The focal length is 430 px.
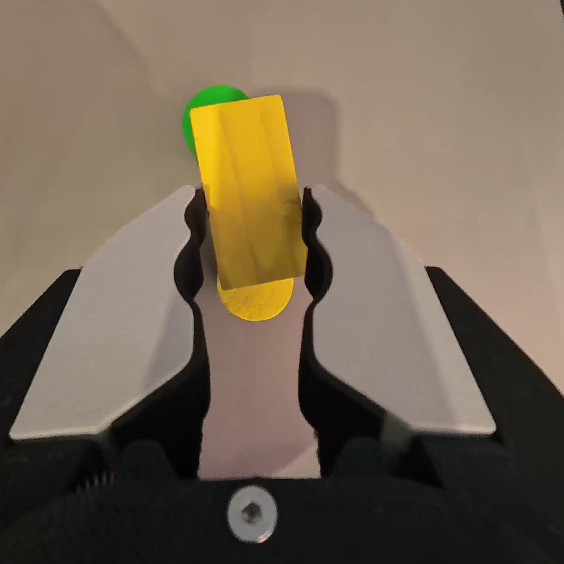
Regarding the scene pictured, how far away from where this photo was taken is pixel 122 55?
8.08 inches

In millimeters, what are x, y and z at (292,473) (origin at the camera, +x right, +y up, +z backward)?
(3, -97, -244)

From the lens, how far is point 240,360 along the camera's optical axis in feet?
0.765

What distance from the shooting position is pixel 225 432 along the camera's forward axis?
0.777 feet

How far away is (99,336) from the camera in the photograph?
0.259 ft

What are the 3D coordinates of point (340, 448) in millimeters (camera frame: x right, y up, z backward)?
(9, -28, -81)

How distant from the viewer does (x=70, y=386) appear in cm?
7.1

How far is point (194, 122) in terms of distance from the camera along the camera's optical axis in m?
0.129

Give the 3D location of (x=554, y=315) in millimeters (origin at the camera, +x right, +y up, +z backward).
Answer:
(150, -15, -253)

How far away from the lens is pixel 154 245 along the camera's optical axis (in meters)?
0.100

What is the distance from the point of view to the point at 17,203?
0.683 ft

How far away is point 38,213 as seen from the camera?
21.0 centimetres
